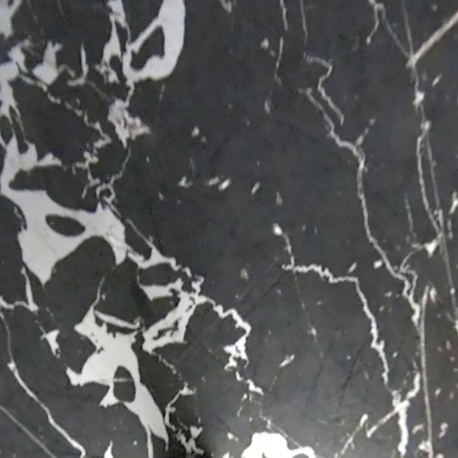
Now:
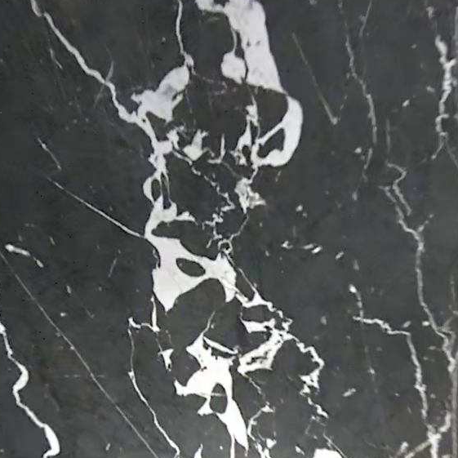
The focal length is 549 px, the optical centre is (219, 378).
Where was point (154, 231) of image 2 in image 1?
[12, 184]
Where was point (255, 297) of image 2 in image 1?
[152, 254]
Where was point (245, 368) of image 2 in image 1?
[152, 344]
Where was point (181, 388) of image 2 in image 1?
[76, 376]
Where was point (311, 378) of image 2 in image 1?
[237, 348]
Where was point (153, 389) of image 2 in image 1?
[40, 380]
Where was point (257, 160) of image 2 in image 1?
[132, 74]
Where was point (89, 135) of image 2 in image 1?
out of view
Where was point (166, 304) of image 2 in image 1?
[42, 276]
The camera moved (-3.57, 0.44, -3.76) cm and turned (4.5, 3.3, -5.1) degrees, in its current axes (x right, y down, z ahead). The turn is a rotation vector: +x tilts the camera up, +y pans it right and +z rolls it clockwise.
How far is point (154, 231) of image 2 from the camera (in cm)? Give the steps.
Match in image 1: (12, 184)
Lens distortion: small, but non-square pixels can throw off triangulation
Estimated depth ≈ 17.7 cm
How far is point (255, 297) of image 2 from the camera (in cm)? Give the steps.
Match in image 1: (152, 254)
Lens distortion: small, but non-square pixels can throw off triangulation
Estimated depth ≈ 18.4 cm
